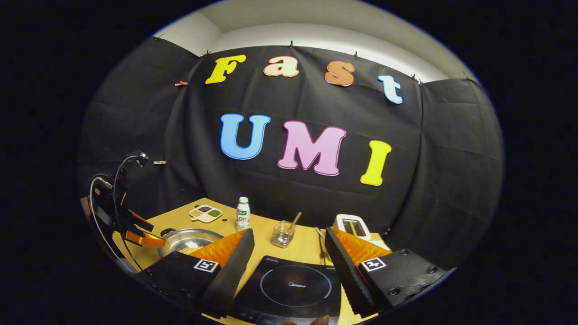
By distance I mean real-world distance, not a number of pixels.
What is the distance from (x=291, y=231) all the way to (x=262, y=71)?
110.7cm

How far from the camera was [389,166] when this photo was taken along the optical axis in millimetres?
801

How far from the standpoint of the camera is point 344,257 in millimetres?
83

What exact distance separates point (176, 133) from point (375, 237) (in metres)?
1.565

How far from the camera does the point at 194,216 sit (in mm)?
592

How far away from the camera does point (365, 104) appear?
0.785 m

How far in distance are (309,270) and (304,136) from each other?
771 millimetres

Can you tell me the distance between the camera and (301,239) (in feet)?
2.046

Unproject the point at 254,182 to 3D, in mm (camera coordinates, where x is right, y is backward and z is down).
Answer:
(-224, -900, 118)

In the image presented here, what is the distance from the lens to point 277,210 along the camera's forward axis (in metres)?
0.916

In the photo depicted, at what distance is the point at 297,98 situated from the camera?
828mm

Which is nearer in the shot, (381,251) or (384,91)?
(381,251)

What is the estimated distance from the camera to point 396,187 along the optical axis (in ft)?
2.645

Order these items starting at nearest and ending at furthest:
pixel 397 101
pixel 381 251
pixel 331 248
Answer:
pixel 381 251
pixel 331 248
pixel 397 101

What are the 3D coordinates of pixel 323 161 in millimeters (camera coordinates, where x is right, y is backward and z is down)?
(206, -858, -27)

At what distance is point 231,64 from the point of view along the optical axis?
2.665ft

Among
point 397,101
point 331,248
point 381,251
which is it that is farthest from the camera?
point 397,101

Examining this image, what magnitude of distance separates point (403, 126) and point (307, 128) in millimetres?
695

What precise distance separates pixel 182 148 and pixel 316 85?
107.6cm

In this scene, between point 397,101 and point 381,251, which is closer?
point 381,251

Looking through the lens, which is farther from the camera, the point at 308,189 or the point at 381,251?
the point at 308,189

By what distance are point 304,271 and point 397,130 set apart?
3.407 ft

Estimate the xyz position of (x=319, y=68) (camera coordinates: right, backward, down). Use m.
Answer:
(0.213, -0.794, -0.774)
